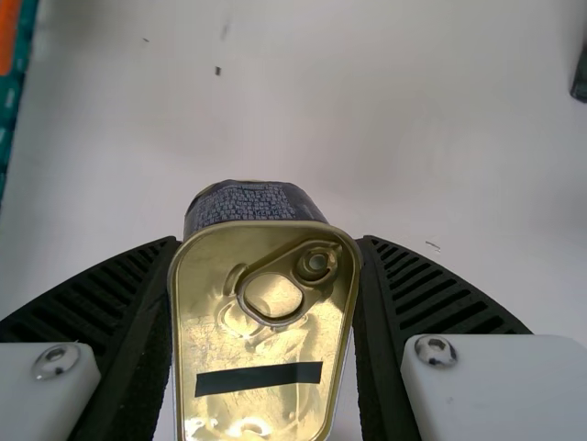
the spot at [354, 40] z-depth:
31.4 cm
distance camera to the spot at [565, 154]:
39.0 cm
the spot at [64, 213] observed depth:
27.4 cm
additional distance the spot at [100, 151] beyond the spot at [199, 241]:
17.4 cm
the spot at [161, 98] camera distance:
28.1 cm
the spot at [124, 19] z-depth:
26.8 cm
